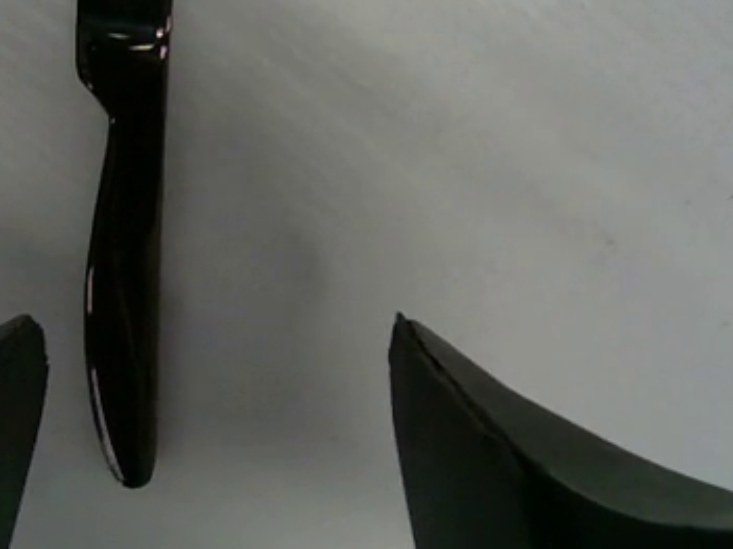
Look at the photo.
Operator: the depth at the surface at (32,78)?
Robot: 161 mm.
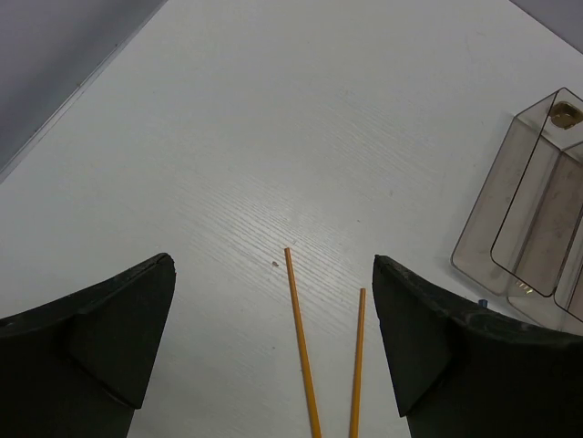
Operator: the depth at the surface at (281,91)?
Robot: 397 mm.
